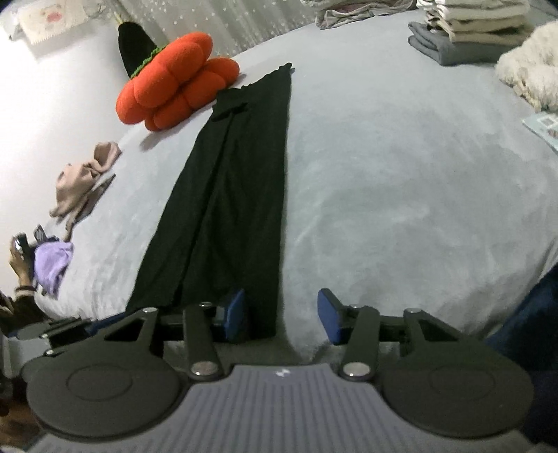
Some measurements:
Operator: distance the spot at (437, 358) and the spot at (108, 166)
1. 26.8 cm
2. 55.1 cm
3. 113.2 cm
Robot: 3.
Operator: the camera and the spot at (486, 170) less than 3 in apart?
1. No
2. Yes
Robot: 1.
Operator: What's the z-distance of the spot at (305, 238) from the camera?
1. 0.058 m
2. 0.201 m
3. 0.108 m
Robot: 2.
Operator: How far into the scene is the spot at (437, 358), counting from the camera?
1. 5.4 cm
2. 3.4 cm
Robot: 1.
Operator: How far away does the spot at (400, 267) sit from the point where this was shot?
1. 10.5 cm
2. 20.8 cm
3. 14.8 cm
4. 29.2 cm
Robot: 3.
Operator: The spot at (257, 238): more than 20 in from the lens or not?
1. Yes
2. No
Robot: 2.
